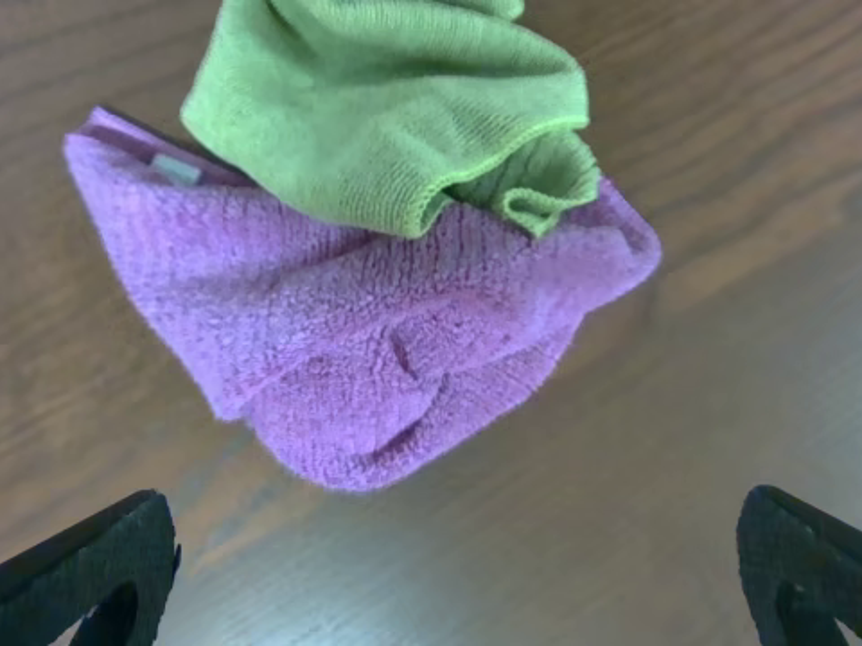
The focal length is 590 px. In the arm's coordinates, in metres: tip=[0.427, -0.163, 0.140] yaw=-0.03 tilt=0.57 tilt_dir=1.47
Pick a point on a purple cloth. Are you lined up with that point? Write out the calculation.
Purple cloth: at (363, 340)
Spot straight below the gripper: (432, 459)
Error right in the picture ≈ -0.024 m
Error up in the picture ≈ 0.042 m
Picture right, in the arm's axes = (cos(yaw), sin(yaw)) = (cos(-0.03), sin(-0.03)) = (1.000, -0.030)
Picture up, in the arm's axes = (-sin(yaw), cos(yaw)) = (0.030, 1.000)
Move = error right × picture right + error up × picture up = -0.024 × (1.000, -0.030) + 0.042 × (0.030, 1.000) = (-0.023, 0.043) m
Target = tip + move = (0.427, -0.163) + (-0.023, 0.043) = (0.404, -0.120) m
Distance to move = √((-0.023)² + 0.043²) = 0.049 m
Lined up (within 0.02 m)? 0.049 ≥ 0.02, so no
